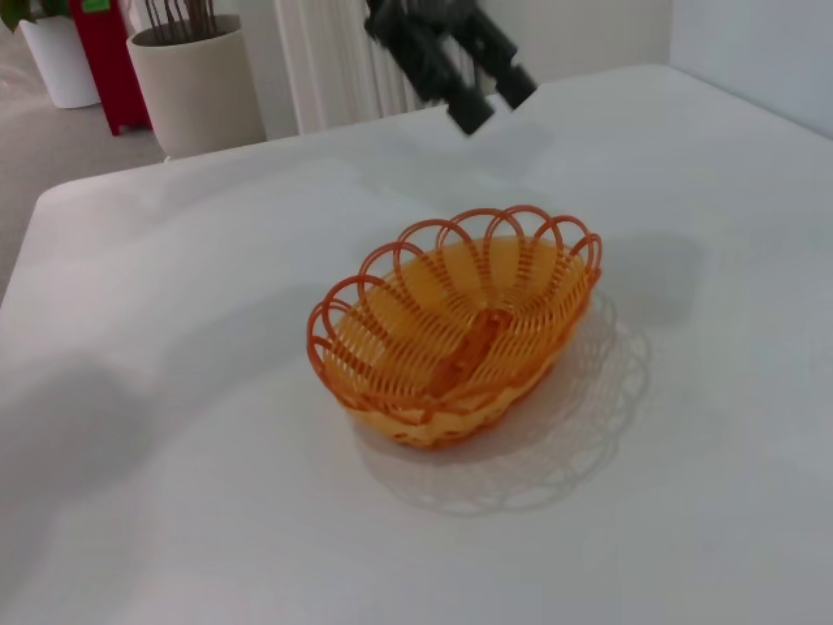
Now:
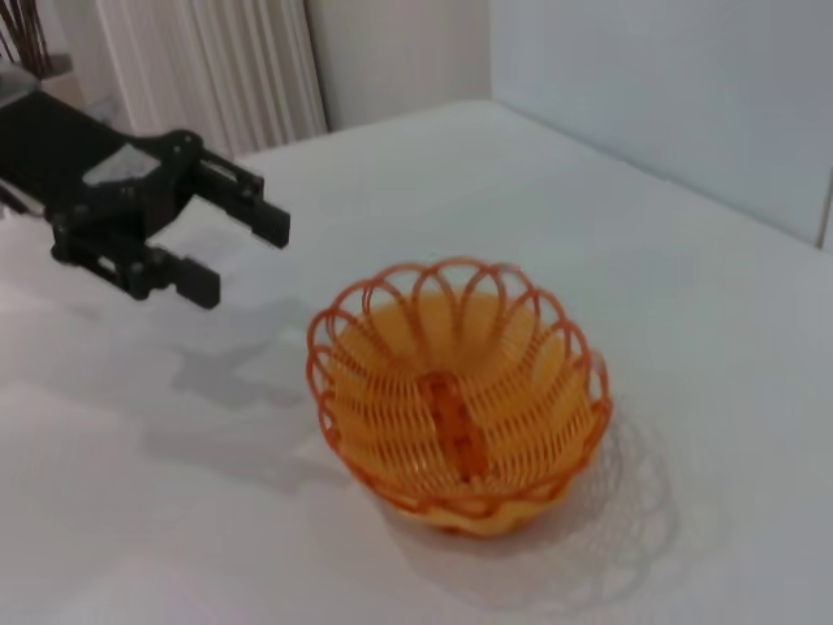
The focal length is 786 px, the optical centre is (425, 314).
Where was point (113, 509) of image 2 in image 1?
[300, 414]
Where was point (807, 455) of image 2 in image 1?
out of view
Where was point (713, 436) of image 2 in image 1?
out of view
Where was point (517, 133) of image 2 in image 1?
[694, 101]
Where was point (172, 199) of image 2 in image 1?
moved
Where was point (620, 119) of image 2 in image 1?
[813, 89]
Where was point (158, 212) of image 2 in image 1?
moved
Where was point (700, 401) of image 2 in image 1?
out of view
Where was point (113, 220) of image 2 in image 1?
moved
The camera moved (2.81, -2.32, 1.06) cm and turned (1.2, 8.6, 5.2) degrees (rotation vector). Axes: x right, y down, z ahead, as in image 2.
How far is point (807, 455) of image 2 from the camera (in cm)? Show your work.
In image 1: out of view, so can't triangulate
Depth by eye ~ 33.5 cm
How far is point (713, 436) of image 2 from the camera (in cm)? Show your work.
In image 1: out of view, so can't triangulate
Depth by eye ~ 34.9 cm
